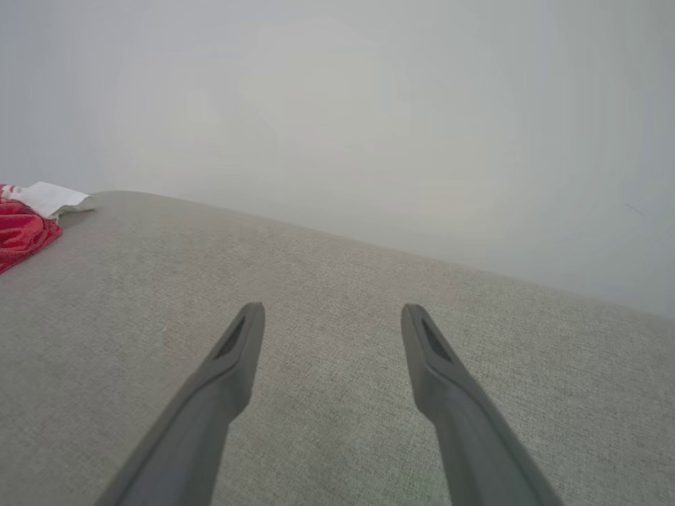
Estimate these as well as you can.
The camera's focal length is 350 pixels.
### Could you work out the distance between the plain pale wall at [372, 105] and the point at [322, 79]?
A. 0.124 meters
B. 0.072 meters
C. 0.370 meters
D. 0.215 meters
B

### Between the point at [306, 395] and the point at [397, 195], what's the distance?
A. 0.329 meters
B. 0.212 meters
A

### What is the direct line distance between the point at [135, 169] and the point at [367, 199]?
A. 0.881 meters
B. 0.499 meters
B

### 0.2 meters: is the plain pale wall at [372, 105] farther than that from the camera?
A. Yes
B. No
A

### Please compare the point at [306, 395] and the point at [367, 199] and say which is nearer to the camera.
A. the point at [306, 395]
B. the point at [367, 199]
A

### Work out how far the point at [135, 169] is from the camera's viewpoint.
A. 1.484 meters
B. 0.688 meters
B

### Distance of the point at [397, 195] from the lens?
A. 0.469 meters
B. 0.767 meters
A

